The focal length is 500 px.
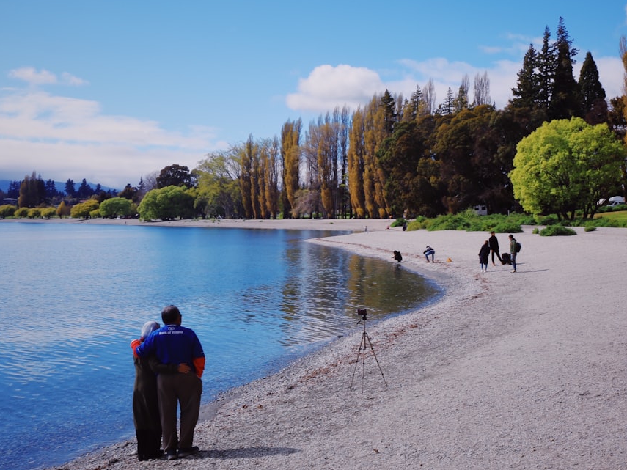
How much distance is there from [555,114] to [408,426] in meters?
51.4

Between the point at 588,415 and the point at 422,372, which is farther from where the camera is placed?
the point at 422,372

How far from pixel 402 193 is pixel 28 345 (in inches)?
1984

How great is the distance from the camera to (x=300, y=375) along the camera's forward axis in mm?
10519

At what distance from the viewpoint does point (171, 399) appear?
19.6 feet

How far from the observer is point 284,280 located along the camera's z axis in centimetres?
2645

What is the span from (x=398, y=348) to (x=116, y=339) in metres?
8.74

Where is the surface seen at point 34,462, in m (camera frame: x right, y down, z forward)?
(-4.06, 3.32, 7.41)

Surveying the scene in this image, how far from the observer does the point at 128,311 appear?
64.5 feet

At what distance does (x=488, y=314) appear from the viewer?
14064mm

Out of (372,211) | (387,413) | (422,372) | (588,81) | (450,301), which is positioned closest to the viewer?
(387,413)

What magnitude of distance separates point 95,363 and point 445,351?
339 inches

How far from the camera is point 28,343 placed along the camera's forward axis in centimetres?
1507

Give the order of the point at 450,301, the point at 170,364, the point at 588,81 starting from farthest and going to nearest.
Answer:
1. the point at 588,81
2. the point at 450,301
3. the point at 170,364

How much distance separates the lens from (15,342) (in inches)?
603

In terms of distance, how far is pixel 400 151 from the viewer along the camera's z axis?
60868mm

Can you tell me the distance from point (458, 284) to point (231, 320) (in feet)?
33.8

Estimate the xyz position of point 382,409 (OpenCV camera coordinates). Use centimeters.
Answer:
(102, 258, 736)

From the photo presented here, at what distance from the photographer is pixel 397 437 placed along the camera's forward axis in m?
6.14

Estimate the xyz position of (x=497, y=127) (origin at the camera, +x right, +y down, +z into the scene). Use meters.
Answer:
(17.93, -10.42, 48.14)

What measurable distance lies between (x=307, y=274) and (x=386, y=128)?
54013 millimetres

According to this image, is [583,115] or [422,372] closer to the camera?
[422,372]

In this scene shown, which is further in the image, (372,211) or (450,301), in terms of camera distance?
(372,211)
